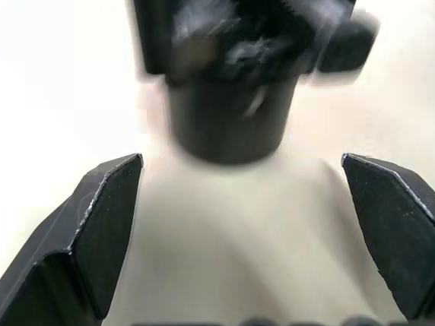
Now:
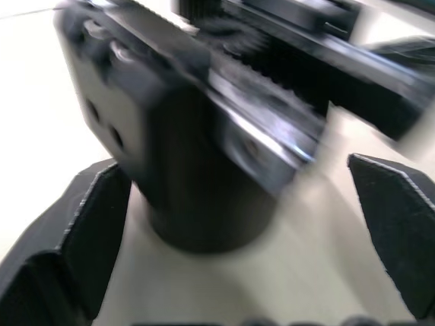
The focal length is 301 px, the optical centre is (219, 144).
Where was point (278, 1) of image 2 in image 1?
out of view
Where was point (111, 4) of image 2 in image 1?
out of view
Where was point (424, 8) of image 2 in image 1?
out of view
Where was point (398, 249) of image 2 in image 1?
on the gripper
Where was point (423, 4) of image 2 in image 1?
out of view
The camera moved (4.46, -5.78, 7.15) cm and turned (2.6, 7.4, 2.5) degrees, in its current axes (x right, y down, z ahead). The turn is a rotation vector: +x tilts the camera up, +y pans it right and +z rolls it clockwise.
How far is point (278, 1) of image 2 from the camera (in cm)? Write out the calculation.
Match in image 1: out of view, so can't triangulate
Depth ≈ 7.0 cm
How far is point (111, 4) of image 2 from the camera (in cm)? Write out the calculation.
Match in image 1: out of view, so can't triangulate
Depth ≈ 7.0 cm
